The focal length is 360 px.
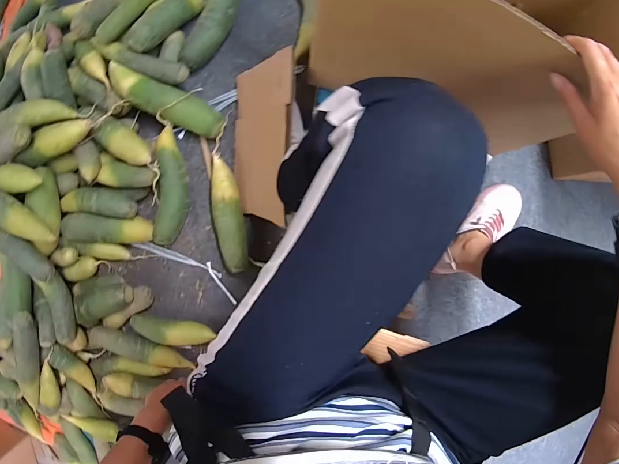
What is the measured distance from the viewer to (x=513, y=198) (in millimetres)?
605

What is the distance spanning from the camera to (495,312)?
0.660m

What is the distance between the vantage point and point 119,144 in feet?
1.799

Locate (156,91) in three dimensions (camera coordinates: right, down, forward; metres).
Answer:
(-0.275, -0.262, 0.571)

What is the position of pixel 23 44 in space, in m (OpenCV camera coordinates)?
(-0.602, -0.423, 0.497)

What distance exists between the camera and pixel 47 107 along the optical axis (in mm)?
496

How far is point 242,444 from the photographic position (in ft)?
0.931

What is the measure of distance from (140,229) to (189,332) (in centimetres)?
21.9

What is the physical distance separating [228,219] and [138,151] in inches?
7.96

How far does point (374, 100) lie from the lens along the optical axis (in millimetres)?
218

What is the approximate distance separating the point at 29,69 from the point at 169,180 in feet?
1.264

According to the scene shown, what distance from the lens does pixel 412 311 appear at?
0.644 m

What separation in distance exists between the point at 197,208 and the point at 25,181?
1.105ft

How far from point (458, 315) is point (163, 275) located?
1.981 feet

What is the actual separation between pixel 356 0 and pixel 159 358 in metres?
0.691

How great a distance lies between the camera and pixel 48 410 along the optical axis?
0.538 m

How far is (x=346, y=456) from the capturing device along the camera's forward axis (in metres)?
0.233

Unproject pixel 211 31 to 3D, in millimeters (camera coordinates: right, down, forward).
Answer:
(-180, -386, 581)
